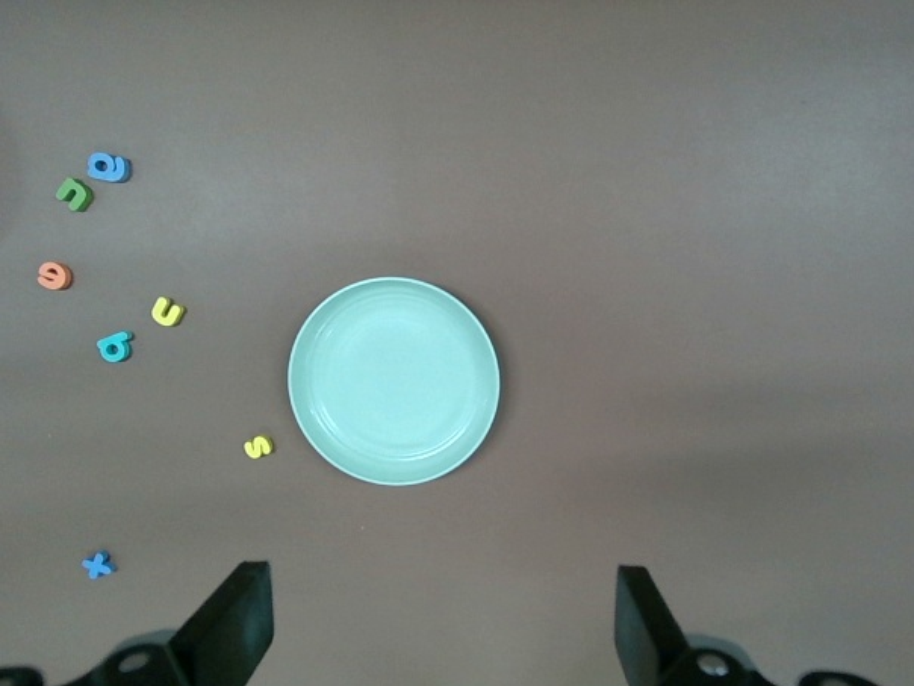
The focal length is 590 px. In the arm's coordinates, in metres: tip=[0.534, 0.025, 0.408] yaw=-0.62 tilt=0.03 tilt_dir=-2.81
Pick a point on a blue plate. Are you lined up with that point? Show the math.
Blue plate: at (395, 382)
Where the gripper would land: (479, 371)
Offset right in the image ≈ -0.081 m
Offset up in the image ≈ -0.011 m
Image right, in the arm's axes = (cos(yaw), sin(yaw)) = (cos(-0.62), sin(-0.62)) = (0.814, -0.581)
Image up, in the arm's axes = (-sin(yaw), cos(yaw)) = (0.581, 0.814)
Move = offset right · image right + offset up · image up = -0.081 · (0.814, -0.581) + (-0.011) · (0.581, 0.814) = (-0.072, 0.038) m
Target = tip + move = (0.534, 0.025) + (-0.072, 0.038) = (0.462, 0.063) m
Length of the move = √((-0.072)² + 0.038²) = 0.081 m
Lined up (within 0.02 m)? 0.081 ≥ 0.02, so no
